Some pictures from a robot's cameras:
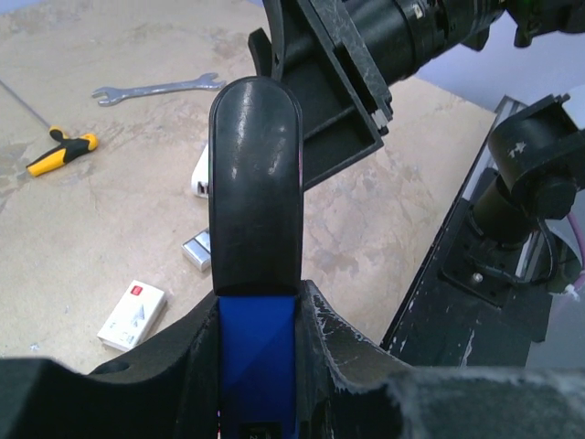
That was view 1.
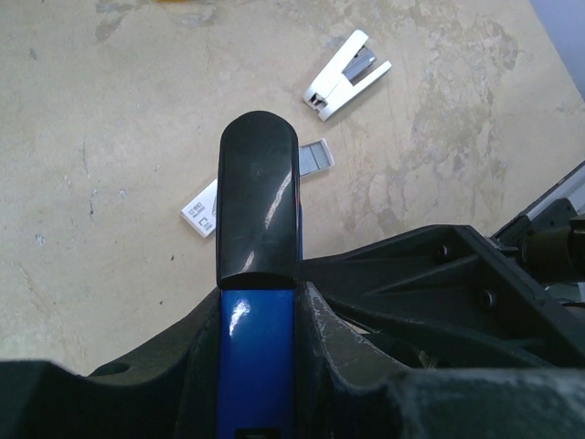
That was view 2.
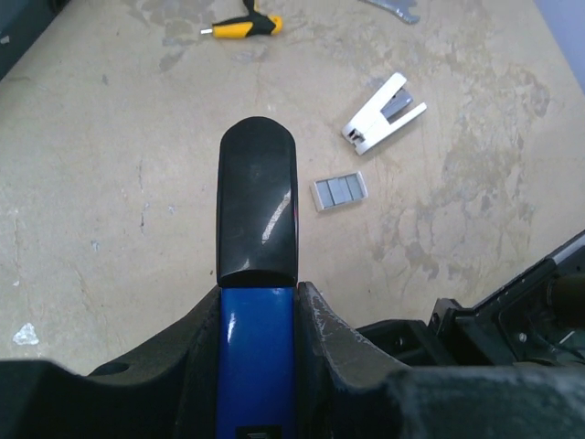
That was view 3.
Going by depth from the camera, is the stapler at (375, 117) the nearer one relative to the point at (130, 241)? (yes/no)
No

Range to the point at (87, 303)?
32.1 centimetres

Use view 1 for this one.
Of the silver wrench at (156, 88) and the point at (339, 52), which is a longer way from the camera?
The silver wrench at (156, 88)

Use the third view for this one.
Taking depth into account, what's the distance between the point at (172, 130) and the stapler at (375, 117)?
21.0 centimetres

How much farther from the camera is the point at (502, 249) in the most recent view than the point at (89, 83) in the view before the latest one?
13.9 centimetres

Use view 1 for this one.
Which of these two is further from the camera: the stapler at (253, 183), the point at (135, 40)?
The point at (135, 40)

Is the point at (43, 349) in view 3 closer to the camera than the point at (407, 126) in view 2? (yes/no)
Yes

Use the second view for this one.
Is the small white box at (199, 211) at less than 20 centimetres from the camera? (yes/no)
No

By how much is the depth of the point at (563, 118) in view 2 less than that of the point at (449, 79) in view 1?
9.3 centimetres

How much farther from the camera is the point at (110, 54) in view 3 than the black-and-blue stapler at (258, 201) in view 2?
24.6 centimetres

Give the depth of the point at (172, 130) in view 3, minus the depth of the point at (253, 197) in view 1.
26.9 centimetres

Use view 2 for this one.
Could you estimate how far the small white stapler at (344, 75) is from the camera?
40.4 centimetres

